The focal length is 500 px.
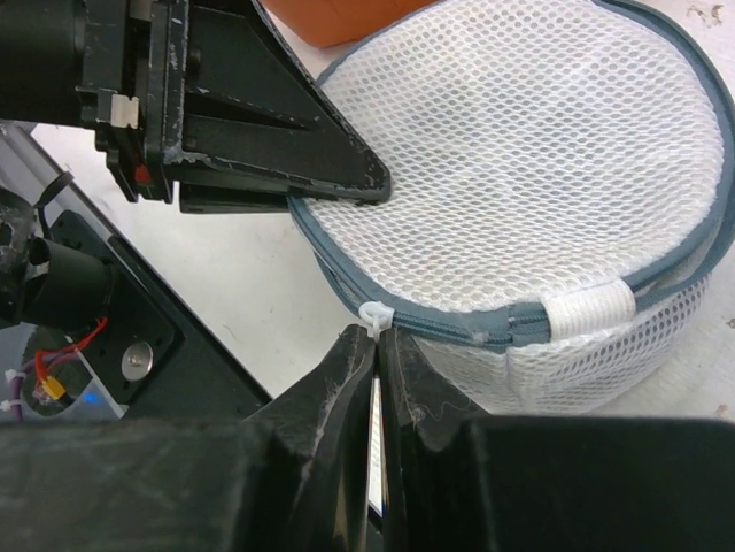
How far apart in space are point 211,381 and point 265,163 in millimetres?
227

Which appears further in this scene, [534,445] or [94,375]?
[94,375]

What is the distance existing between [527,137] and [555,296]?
0.219ft

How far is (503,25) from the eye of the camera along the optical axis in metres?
0.187

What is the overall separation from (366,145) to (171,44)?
71mm

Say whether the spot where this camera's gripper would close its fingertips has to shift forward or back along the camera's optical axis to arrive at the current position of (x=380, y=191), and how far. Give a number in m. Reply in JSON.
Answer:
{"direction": "forward", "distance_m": 0.031}

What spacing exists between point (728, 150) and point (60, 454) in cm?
18.9

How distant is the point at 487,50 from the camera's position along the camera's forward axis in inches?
7.40

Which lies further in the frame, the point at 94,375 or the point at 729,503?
the point at 94,375

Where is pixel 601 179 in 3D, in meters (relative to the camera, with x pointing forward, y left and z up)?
(0.161, -0.077, 0.032)

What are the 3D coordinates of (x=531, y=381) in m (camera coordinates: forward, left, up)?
(0.146, -0.049, -0.031)

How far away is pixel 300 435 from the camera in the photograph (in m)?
0.069

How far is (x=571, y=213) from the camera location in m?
0.159

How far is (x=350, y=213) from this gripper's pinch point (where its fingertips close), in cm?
5.1

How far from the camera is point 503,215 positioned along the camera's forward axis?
16.6 centimetres

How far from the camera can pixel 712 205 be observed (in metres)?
0.146

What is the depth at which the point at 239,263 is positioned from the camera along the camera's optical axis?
377 millimetres

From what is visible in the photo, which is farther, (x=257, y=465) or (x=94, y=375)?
(x=94, y=375)

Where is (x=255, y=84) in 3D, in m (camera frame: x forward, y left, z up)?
(0.173, 0.039, 0.066)

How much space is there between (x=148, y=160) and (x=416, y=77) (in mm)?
106

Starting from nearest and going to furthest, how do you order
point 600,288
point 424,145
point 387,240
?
point 600,288
point 387,240
point 424,145

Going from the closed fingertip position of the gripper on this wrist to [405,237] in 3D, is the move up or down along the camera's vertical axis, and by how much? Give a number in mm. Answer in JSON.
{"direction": "up", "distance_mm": 31}

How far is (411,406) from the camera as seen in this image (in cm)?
8.5

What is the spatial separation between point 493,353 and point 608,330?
0.109ft

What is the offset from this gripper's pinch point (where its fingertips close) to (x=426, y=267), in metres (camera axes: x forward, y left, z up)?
(0.009, -0.016, 0.021)

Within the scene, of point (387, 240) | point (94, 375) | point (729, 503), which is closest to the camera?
point (729, 503)

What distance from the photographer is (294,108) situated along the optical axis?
177 mm
